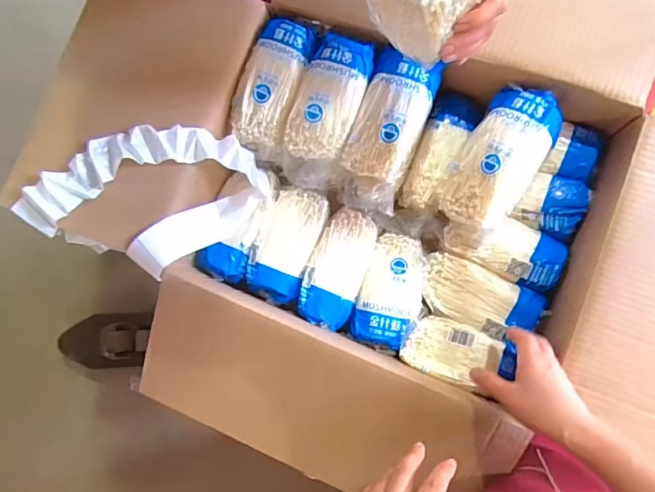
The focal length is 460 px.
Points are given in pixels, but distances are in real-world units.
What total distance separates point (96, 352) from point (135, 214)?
870 mm

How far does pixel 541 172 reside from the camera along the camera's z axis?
0.586 meters

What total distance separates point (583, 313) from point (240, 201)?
447 millimetres

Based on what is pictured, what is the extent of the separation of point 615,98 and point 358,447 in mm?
507

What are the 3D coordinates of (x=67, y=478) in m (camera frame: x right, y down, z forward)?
(-0.806, 0.722, 1.442)

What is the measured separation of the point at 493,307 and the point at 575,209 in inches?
6.32

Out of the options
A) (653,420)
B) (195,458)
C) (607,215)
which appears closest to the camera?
(653,420)

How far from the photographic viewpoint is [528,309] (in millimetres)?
588

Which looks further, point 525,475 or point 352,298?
point 352,298

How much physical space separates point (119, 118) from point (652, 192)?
2.057 ft

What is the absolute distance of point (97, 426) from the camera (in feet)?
4.733

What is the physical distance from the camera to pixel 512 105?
0.547 meters

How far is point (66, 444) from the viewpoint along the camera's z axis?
1460 millimetres

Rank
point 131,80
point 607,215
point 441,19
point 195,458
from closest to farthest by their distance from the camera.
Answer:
point 441,19
point 607,215
point 131,80
point 195,458

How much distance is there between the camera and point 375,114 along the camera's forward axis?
0.568 meters

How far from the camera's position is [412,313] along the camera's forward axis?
608 mm

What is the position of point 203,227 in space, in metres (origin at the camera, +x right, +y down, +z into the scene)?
(-0.167, -0.025, 0.628)

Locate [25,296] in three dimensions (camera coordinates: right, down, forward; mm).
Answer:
(-902, 151, 1401)

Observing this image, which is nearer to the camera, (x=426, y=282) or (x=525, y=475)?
(x=525, y=475)

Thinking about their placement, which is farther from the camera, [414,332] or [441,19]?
[414,332]

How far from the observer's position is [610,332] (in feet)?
1.636

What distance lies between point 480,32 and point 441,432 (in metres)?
0.420

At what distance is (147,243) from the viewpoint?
56.2 centimetres
